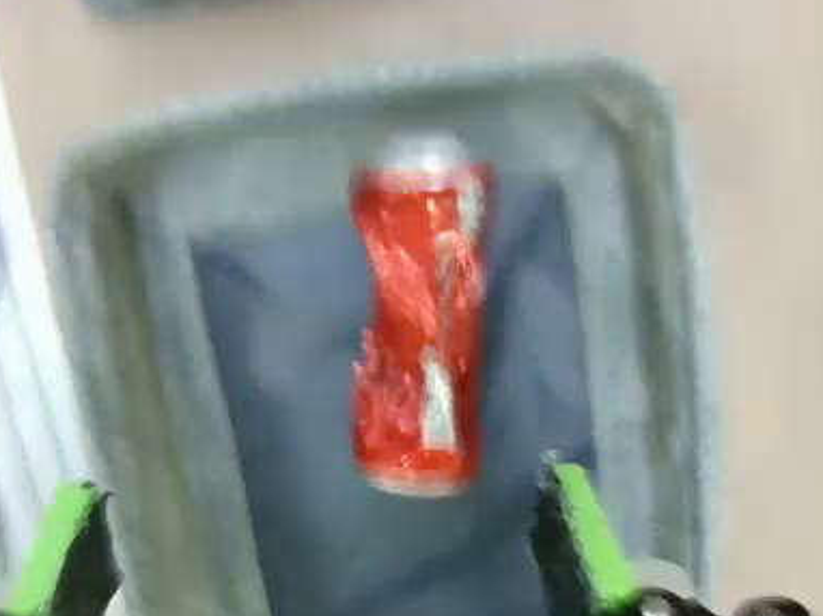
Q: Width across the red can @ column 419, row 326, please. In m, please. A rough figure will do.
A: 0.04 m wide.
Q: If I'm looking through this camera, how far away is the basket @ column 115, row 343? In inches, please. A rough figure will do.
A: 12 in or so.
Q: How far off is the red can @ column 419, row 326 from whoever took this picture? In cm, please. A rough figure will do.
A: Somewhere near 29 cm.
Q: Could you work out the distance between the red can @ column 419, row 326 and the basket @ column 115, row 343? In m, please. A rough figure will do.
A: Approximately 0.11 m.
